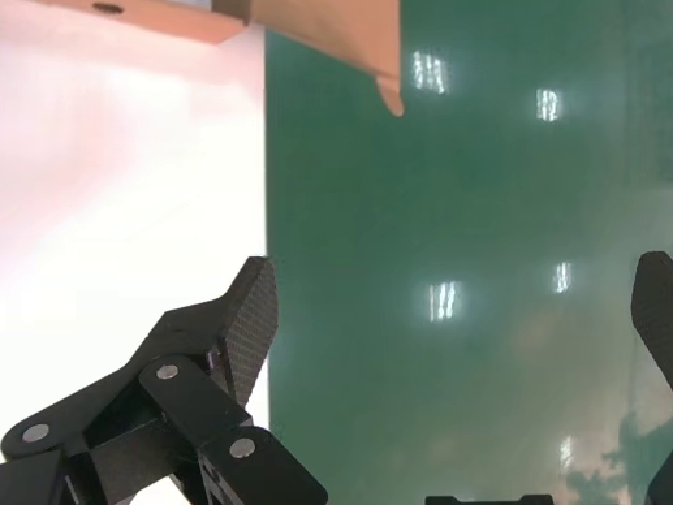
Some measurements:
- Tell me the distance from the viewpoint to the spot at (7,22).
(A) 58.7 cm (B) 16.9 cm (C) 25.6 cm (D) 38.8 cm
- (D) 38.8 cm
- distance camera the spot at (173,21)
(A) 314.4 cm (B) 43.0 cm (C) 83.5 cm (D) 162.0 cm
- (B) 43.0 cm
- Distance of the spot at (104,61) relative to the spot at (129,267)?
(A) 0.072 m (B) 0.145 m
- (B) 0.145 m
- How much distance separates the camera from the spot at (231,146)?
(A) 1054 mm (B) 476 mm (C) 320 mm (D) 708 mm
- (B) 476 mm
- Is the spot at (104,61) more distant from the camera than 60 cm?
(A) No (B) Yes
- (A) No
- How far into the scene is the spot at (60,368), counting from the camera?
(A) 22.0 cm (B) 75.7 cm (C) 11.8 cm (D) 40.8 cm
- (D) 40.8 cm
